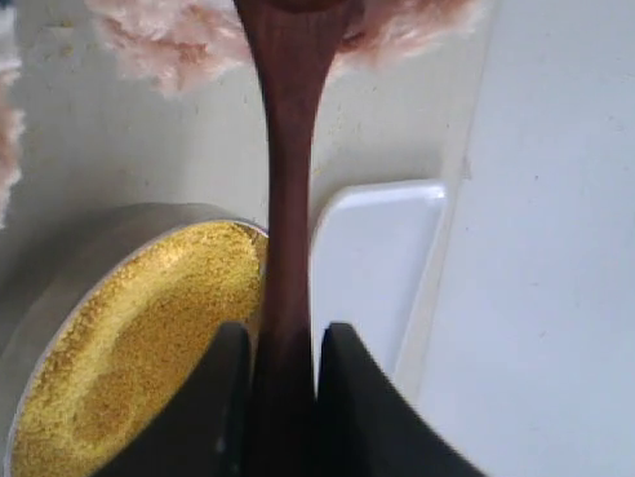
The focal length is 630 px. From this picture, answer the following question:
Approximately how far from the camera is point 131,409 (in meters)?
0.265

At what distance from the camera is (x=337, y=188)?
1.384 ft

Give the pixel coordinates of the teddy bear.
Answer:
[156,0]

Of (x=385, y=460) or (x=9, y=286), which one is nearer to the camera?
(x=385, y=460)

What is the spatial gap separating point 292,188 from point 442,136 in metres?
0.437

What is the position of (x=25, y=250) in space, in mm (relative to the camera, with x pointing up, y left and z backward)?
(-5, 115, -248)

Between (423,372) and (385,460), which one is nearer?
(385,460)

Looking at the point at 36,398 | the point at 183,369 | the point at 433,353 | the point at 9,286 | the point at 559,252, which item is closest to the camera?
the point at 36,398

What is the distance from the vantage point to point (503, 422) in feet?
2.167

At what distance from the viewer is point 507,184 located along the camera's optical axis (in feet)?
1.866

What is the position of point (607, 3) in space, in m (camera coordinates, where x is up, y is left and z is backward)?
(0.172, -0.211, -0.469)

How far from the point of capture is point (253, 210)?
1.172 ft

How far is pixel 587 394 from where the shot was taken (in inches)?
23.26

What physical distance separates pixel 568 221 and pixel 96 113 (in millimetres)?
421

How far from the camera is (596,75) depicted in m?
0.491

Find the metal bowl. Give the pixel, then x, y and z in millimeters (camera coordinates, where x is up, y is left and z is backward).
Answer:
(32, 305), at (-21, 91, -202)

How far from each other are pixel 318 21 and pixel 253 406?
2.64 inches

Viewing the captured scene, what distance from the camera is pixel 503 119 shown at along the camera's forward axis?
0.550 meters

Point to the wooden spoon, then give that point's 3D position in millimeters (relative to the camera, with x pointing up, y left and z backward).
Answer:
(298, 110), at (23, 3, -112)

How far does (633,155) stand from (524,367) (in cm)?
22.8
